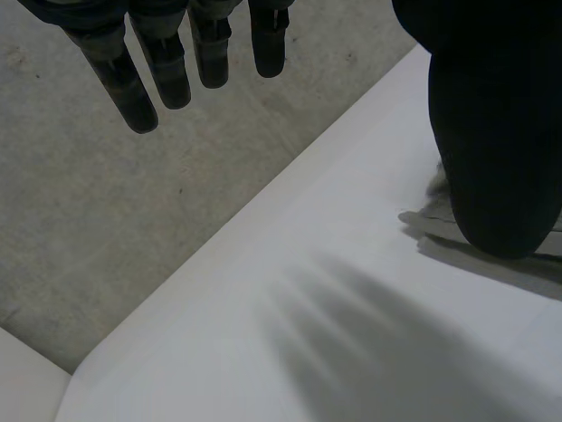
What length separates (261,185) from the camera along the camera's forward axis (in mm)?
684

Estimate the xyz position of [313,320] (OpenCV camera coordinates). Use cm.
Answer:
(2.5, 8.5, 27.7)

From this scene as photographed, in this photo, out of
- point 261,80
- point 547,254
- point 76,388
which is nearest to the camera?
point 547,254

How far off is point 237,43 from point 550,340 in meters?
0.623

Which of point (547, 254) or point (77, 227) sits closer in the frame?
point (547, 254)

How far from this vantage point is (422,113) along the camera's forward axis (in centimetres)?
44.2

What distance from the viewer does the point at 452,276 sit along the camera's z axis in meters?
0.222

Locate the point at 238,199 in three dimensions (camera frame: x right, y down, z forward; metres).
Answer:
(-0.081, -0.021, 0.674)

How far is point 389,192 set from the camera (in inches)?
13.74

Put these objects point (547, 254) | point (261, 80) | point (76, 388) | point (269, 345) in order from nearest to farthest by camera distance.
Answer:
point (547, 254)
point (269, 345)
point (76, 388)
point (261, 80)

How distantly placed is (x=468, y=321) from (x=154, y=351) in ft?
1.202

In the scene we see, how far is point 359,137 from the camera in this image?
53.1 cm

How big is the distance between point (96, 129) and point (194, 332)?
0.383 meters

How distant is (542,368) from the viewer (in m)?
0.153

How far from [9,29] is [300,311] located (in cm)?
58.8

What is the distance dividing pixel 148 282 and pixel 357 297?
1.585ft

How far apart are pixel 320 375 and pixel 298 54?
59.5 cm

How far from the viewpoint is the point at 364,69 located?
720 mm

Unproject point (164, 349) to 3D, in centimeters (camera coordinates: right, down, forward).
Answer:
(-13.8, 16.3, 41.6)

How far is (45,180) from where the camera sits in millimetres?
563

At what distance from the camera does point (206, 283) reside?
48.9 centimetres

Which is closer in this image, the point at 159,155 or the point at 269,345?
the point at 269,345

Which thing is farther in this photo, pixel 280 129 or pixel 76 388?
pixel 280 129
